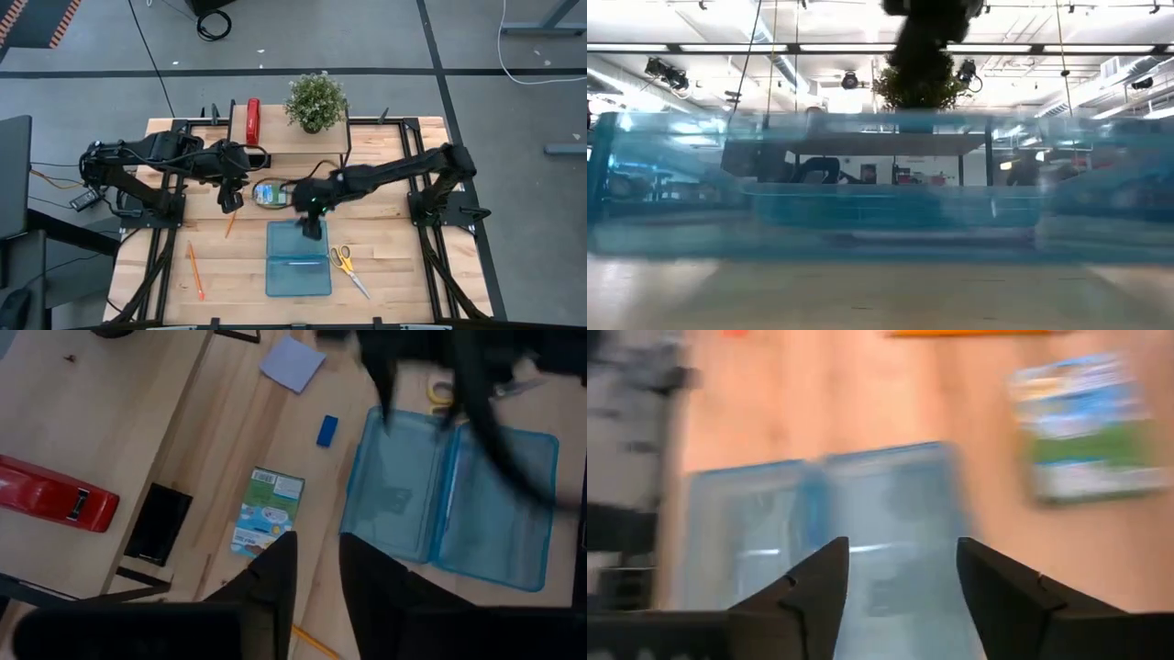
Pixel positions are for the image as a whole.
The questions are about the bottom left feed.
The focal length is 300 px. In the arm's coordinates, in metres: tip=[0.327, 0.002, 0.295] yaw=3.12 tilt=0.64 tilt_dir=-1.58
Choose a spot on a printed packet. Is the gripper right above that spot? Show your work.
Printed packet: at (267, 509)
Spot straight below the gripper: (307, 577)
Offset right in the image ≈ -0.052 m
Offset up in the image ≈ 0.084 m
Image right, in the arm's axes = (cos(yaw), sin(yaw)) = (cos(3.12), sin(3.12)) = (-1.000, 0.022)
Image up, in the arm's axes = (-sin(yaw), cos(yaw)) = (-0.022, -1.000)
Move = offset right · image right + offset up · image up = -0.052 · (-1.000, 0.022) + 0.084 · (-0.022, -1.000) = (0.050, -0.085) m
Target = tip + move = (0.327, 0.002) + (0.050, -0.085) = (0.377, -0.083) m
Length of the move = √(0.050² + (-0.085)²) = 0.099 m
Lined up (within 0.02 m)? 0.099 ≥ 0.02, so no
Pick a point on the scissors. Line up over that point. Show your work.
Scissors: at (442, 391)
Spot straight below the gripper: (307, 577)
Offset right in the image ≈ 0.209 m
Offset up in the image ≈ 0.274 m
Image right, in the arm's axes = (cos(yaw), sin(yaw)) = (cos(3.12), sin(3.12)) = (-1.000, 0.022)
Image up, in the arm's axes = (-sin(yaw), cos(yaw)) = (-0.022, -1.000)
Move = offset right · image right + offset up · image up = 0.209 · (-1.000, 0.022) + 0.274 · (-0.022, -1.000) = (-0.215, -0.269) m
Target = tip + move = (0.327, 0.002) + (-0.215, -0.269) = (0.112, -0.267) m
Length of the move = √((-0.215)² + (-0.269)²) = 0.344 m
Already lined up (within 0.02 m)? 0.344 ≥ 0.02, so no
